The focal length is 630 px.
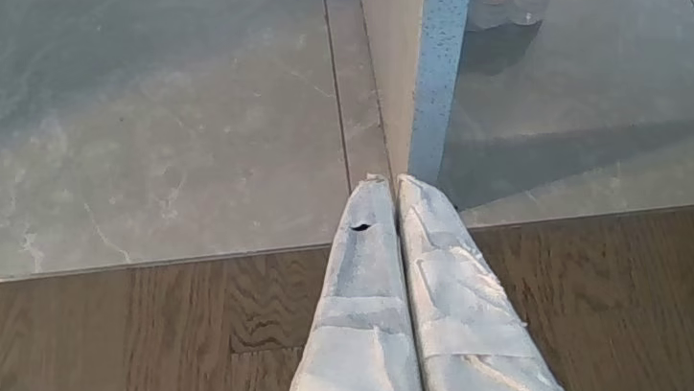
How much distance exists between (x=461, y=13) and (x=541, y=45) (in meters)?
0.53

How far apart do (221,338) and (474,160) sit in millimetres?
432

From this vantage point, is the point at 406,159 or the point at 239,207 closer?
the point at 406,159

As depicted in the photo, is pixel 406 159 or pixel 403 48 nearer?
pixel 403 48

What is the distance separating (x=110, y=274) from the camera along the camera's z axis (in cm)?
81.0

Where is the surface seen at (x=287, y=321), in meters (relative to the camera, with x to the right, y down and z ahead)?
(-0.076, 0.159, 0.773)

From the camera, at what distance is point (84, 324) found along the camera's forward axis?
2.532 ft

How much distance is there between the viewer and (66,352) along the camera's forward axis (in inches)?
29.64

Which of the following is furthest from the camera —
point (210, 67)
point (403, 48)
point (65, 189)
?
point (210, 67)

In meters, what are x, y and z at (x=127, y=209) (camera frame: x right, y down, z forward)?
(-0.308, 0.020, 0.865)

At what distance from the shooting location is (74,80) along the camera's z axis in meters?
1.00

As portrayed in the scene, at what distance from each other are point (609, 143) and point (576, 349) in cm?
32.8

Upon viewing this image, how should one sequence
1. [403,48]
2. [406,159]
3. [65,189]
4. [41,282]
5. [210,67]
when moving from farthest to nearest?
[210,67] → [65,189] → [41,282] → [406,159] → [403,48]

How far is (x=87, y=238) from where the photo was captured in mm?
840

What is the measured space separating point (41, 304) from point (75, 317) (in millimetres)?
51

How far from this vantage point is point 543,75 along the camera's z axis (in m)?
0.99

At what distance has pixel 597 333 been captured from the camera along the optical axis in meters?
0.76

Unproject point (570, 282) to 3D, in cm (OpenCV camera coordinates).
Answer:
(28.6, 11.2, 79.9)

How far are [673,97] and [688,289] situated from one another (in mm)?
327

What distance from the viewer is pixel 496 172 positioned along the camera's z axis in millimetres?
893

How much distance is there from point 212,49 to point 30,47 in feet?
1.01

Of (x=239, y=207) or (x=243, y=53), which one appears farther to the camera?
(x=243, y=53)

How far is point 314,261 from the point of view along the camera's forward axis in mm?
815
